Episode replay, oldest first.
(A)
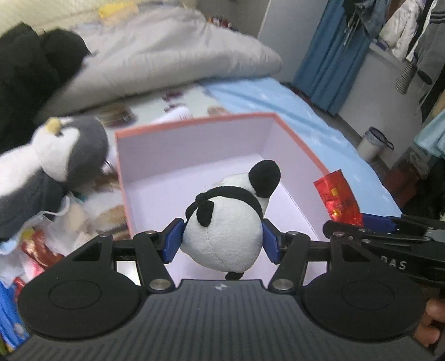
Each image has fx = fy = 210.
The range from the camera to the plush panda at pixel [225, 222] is 4.9 in.
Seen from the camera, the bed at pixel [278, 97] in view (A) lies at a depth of 28.4 in.
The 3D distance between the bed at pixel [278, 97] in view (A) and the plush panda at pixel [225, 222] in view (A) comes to 27.9 in.
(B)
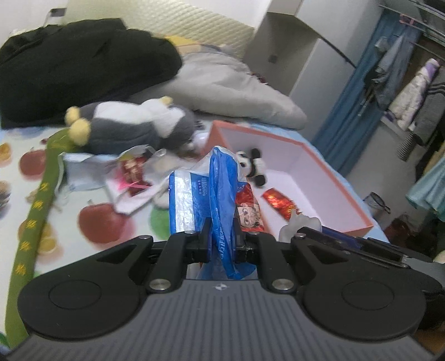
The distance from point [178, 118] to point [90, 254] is 13.8 in.
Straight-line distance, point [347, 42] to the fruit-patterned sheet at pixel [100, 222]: 96.6 in.
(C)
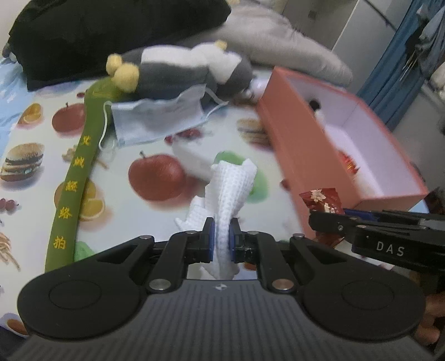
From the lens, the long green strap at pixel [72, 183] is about 8.2 in away.
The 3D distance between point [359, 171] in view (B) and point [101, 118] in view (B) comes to 99.1 in.
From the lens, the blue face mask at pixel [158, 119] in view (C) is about 13.1 in away.
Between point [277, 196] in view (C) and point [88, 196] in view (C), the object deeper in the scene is point [277, 196] in view (C).
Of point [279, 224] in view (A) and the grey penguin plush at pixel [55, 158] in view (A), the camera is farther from point [279, 224] in view (A).
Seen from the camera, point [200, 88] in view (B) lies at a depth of 26.5 in.
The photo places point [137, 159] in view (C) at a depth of 11.8 in.
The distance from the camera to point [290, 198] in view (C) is 13.2 in.
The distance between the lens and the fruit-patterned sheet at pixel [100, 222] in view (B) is 11.7 in.
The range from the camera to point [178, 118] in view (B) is 18.5 in.
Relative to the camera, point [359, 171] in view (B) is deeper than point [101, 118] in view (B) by 67.3 in.
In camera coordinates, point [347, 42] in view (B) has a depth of 61.0 in.
